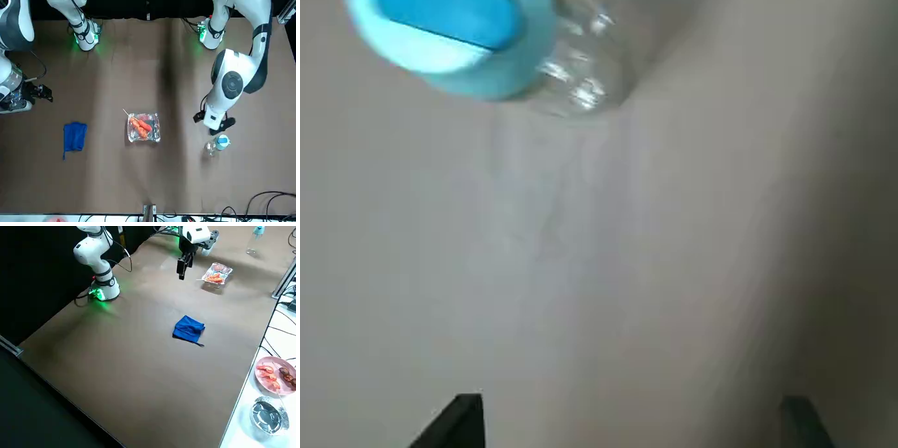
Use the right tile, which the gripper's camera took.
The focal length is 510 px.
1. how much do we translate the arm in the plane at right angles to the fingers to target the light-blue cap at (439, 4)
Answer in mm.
Move the gripper 75 mm to the left and 133 mm up.
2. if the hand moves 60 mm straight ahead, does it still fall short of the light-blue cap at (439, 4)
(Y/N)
N
